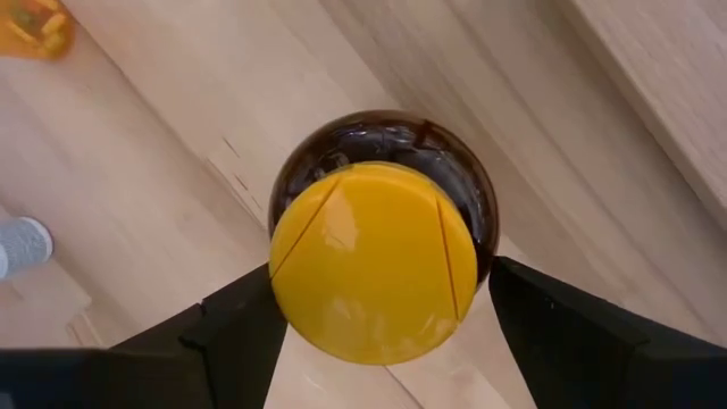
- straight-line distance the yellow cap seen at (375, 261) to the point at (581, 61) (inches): 7
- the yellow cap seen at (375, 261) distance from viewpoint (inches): 3
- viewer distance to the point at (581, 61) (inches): 7
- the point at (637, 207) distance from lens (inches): 8
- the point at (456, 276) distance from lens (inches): 3
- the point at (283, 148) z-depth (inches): 9
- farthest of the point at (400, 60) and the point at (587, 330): point at (400, 60)
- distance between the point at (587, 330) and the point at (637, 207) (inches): 7
